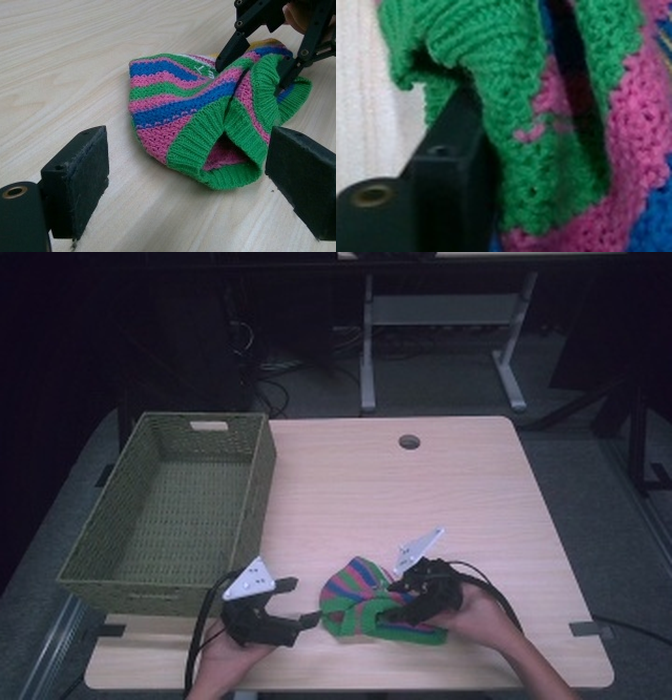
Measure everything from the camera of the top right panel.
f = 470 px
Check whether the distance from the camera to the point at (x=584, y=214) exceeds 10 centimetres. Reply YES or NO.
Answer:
NO
